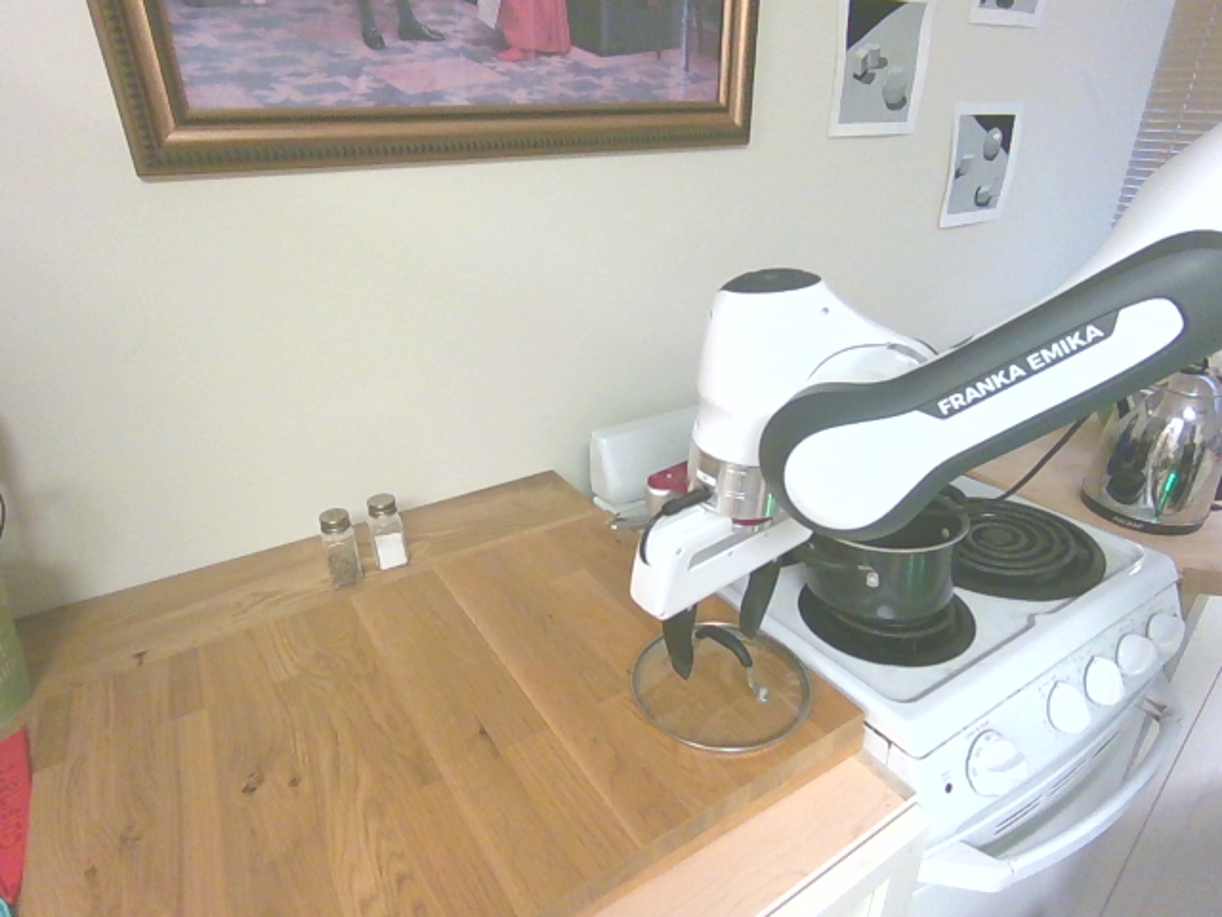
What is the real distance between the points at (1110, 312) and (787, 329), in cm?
18.9
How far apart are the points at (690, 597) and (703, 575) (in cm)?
2.0
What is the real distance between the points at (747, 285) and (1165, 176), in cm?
23.3
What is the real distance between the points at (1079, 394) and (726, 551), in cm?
28.7
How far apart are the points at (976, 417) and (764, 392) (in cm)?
15.5
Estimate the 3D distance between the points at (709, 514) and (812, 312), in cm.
17.1
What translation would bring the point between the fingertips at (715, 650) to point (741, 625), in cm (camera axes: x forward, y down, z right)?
2.4, -1.8, 2.9
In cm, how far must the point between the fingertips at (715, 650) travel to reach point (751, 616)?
4.7
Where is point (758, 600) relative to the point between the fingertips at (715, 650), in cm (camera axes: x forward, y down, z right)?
-0.4, -4.6, 3.9
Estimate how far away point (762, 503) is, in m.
0.573
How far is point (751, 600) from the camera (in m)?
0.703
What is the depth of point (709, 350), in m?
0.543
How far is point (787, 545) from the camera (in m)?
0.669
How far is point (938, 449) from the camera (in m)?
0.414
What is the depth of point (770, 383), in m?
0.525
